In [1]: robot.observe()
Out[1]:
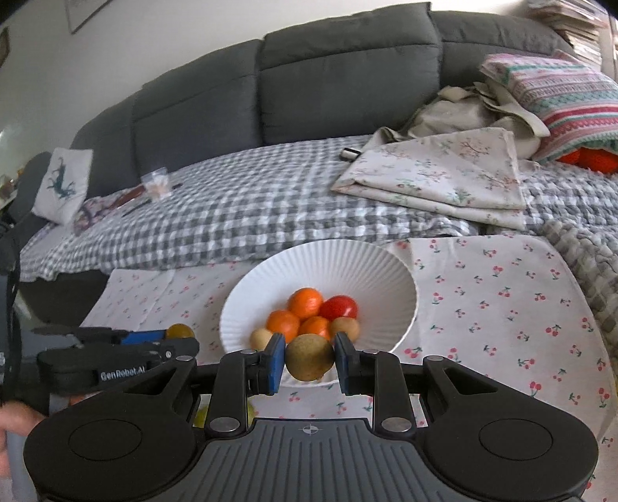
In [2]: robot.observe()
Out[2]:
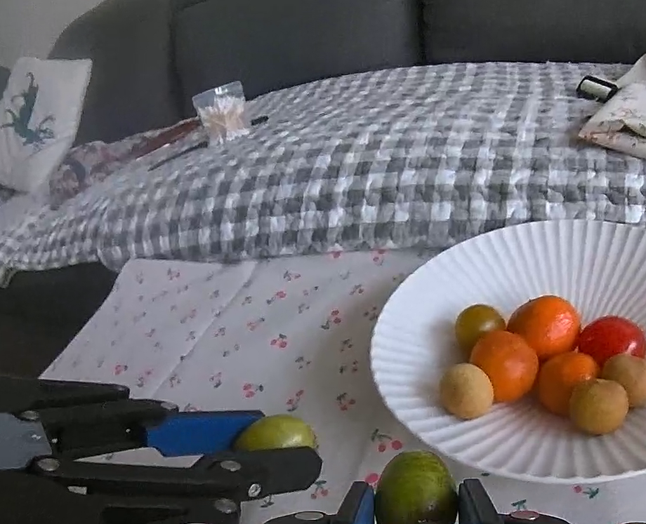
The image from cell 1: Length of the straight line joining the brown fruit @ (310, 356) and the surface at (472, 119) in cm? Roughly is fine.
60cm
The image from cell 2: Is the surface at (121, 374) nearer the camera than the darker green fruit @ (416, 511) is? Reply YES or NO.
NO
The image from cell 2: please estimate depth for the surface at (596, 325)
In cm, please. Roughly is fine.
25cm
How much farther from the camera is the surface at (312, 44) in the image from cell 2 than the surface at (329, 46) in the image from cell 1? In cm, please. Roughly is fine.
21cm
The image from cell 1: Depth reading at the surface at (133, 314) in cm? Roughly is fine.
43cm
